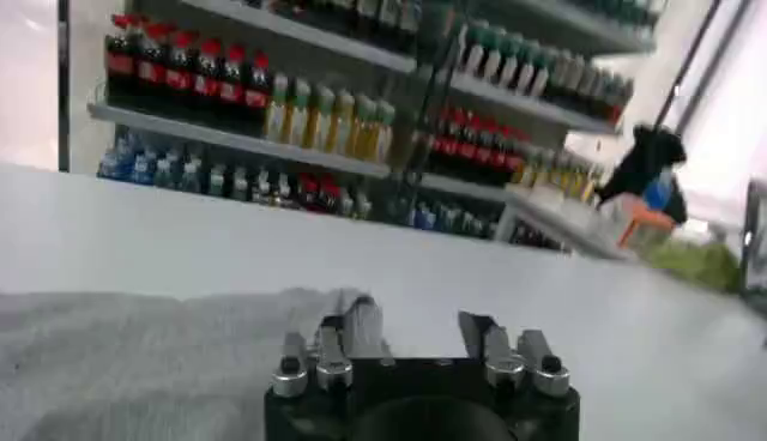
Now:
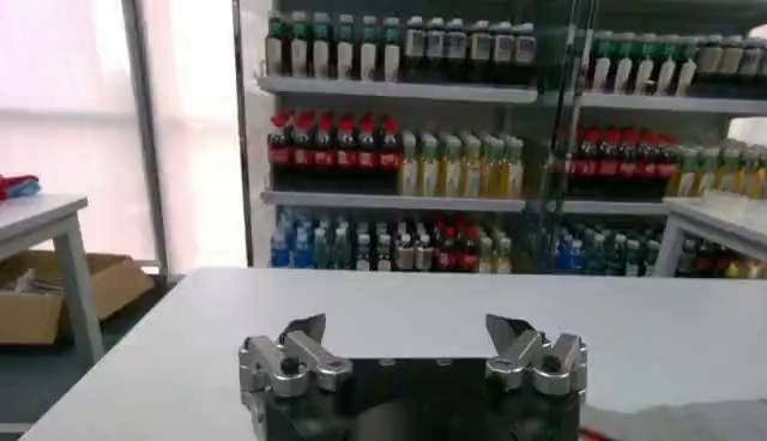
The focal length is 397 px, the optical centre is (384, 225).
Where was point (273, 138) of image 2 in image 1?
[113, 41]
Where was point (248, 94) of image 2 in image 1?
out of view
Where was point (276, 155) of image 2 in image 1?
[114, 62]
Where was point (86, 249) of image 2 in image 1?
out of view
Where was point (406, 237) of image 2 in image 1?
[265, 186]
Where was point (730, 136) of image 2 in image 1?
[565, 144]
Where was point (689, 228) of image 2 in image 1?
[522, 215]
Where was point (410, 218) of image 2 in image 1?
[273, 168]
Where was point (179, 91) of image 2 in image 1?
out of view
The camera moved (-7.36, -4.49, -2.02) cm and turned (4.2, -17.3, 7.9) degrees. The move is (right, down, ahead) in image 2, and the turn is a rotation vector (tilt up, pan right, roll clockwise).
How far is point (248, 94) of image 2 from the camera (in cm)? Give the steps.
In image 1: out of view, so can't triangulate
Depth ≈ 117.8 cm
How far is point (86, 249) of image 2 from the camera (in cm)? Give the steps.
In image 1: out of view, so can't triangulate
Depth ≈ 201.8 cm
